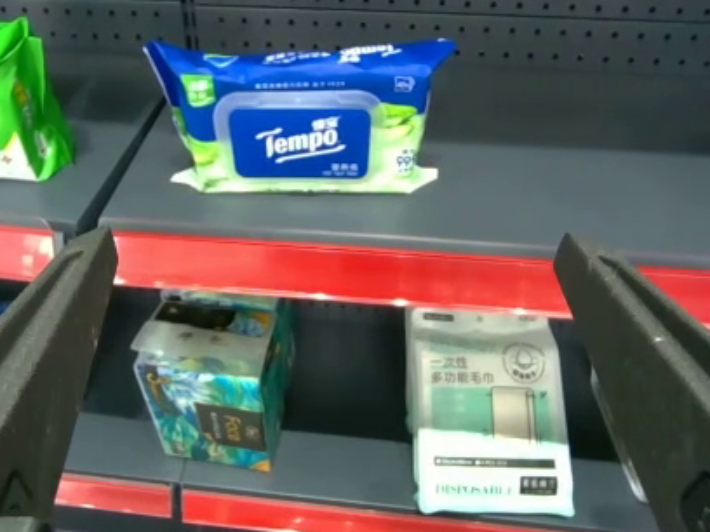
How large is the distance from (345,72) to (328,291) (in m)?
0.149

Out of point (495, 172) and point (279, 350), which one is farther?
point (279, 350)

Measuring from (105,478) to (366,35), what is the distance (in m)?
0.622

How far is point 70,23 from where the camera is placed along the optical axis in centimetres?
60.9

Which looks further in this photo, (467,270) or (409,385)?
(409,385)

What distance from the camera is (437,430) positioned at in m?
0.676

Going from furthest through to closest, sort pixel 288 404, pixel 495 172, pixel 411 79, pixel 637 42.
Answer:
1. pixel 288 404
2. pixel 637 42
3. pixel 495 172
4. pixel 411 79

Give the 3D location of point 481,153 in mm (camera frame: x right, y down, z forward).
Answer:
(104, -94, 493)

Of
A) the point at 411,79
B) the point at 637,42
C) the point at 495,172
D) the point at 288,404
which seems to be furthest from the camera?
the point at 288,404

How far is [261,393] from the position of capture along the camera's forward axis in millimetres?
590

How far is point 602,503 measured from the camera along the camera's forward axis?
700mm

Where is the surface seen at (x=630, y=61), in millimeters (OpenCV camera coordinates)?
(281, -211, 620)

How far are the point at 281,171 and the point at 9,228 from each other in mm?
210

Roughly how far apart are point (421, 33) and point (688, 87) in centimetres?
26.9

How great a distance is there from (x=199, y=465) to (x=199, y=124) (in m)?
0.474

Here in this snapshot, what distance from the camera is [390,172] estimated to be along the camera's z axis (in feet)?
1.394

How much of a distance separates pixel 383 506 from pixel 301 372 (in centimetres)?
22.0

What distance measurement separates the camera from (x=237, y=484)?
0.683 metres

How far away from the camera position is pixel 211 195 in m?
0.432

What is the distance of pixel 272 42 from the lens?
2.026ft

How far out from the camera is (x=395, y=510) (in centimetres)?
66.9

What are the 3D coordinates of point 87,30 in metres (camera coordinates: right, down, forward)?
(-0.300, -0.265, 0.612)

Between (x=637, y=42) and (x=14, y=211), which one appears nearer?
(x=14, y=211)
